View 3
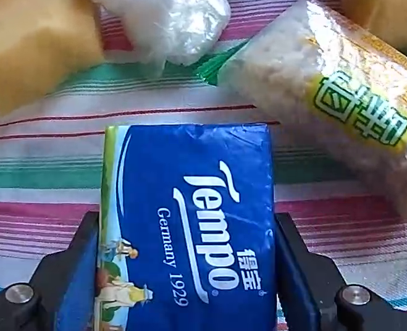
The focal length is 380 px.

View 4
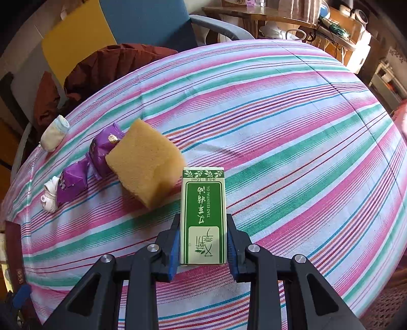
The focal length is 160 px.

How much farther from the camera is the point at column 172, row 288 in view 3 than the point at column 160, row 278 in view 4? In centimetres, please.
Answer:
3.6 centimeters
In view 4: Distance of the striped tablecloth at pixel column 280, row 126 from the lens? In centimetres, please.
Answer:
15.8 centimeters
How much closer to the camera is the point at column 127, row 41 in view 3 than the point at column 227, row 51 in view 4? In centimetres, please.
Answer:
7.1 centimeters
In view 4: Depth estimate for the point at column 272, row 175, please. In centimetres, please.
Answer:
13.8 centimeters
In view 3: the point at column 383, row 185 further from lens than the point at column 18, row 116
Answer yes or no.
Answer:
no
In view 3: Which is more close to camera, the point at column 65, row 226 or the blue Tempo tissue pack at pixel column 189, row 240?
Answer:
the blue Tempo tissue pack at pixel column 189, row 240
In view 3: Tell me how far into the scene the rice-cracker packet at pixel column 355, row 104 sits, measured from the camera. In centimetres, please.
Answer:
11.1 centimeters
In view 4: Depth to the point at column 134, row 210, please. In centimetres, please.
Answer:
14.4 centimeters
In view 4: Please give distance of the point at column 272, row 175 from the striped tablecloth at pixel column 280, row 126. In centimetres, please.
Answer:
6.4 centimeters
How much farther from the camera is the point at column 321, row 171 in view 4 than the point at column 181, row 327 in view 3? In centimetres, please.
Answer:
3.3 centimeters
